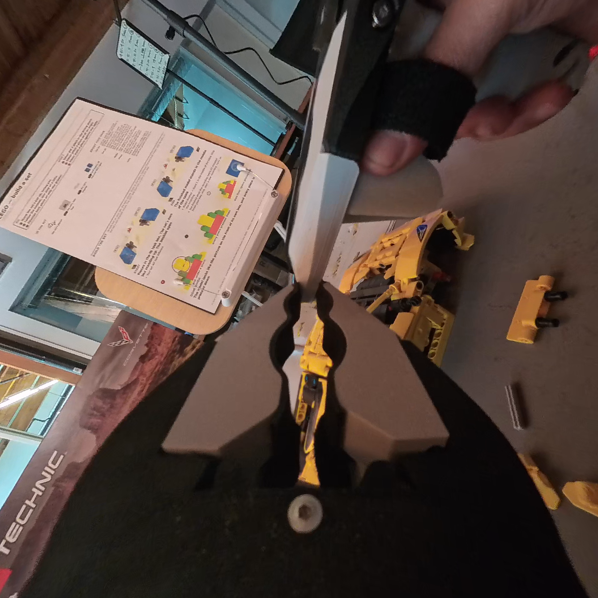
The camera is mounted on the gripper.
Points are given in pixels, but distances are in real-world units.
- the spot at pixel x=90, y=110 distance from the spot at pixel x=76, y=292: 156.0 in.
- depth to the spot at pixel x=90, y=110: 23.3 in.
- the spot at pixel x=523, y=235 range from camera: 7.6 in.
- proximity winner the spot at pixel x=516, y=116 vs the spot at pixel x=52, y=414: The spot at pixel x=516, y=116.
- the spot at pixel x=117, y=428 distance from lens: 2.7 in.
